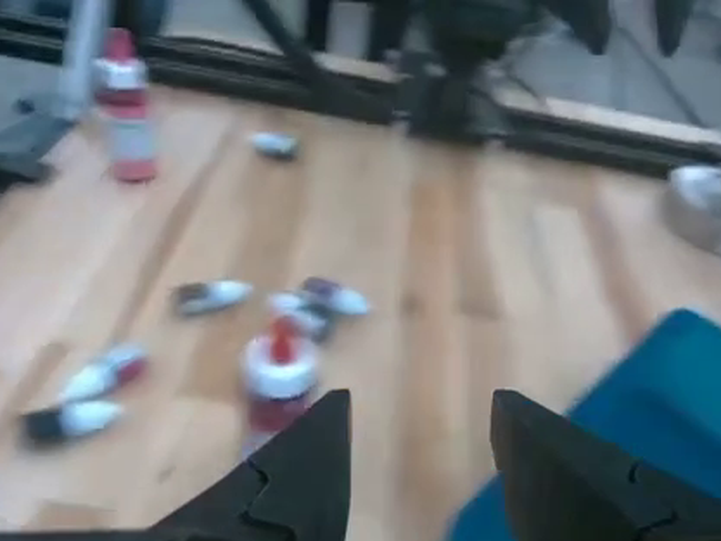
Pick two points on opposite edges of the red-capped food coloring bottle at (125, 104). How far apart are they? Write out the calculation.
Physical size ≈ 3.4 cm
Edge pixels: (103, 107), (148, 102)
Size in the image = √((148 − 103)² + (107 − 102)²) = 45 px
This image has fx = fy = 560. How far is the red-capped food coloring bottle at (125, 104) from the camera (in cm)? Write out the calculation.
Distance = focal length × physical size / size in the image = 560 × 3.4 / 45 = 42.3 cm
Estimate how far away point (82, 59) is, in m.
0.537
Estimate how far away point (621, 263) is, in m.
0.514
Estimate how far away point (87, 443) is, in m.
0.305
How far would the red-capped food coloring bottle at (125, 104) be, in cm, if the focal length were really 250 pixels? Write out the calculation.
Distance = focal length × physical size / size in the image = 250 × 3.4 / 45 = 18.9 cm
